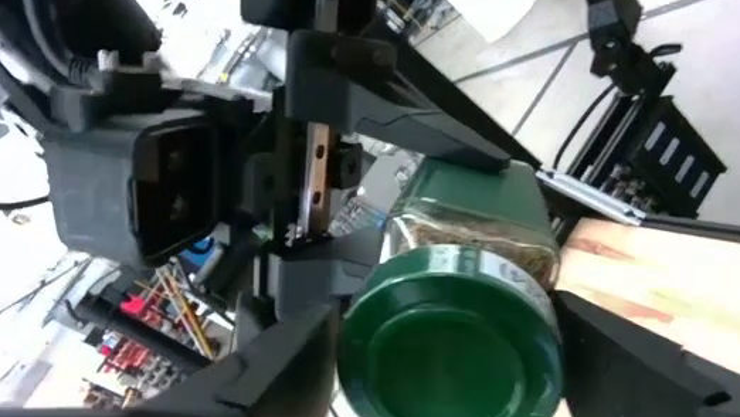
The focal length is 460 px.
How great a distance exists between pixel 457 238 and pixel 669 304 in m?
0.486

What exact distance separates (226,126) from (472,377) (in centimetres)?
14.2

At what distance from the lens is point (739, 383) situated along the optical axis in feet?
0.192

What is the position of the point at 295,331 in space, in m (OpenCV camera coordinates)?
(-0.013, 0.022, 0.083)

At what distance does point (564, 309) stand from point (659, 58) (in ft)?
2.548

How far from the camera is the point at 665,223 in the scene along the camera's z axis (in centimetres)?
53.7

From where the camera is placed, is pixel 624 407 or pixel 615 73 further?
pixel 615 73

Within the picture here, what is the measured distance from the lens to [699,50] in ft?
6.611

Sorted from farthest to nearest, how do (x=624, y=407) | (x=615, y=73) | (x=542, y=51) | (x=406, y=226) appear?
1. (x=542, y=51)
2. (x=615, y=73)
3. (x=406, y=226)
4. (x=624, y=407)

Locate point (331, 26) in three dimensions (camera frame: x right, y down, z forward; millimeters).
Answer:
(-14, -69, 179)

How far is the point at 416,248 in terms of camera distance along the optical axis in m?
0.093

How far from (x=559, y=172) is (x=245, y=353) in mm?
641

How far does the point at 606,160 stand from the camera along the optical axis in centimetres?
68.2

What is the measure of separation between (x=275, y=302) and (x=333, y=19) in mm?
115

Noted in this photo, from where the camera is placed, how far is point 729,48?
1865mm

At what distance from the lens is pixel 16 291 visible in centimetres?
402.6

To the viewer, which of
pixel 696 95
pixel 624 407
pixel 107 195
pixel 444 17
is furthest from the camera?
pixel 444 17

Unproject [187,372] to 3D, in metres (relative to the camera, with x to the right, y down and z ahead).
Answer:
(-0.421, 0.381, 1.075)

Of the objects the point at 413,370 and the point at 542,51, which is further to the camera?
the point at 542,51

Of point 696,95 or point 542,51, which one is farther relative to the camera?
point 542,51

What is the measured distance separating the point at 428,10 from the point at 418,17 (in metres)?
0.160

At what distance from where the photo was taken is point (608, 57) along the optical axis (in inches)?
26.66

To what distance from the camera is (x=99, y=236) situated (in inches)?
6.18
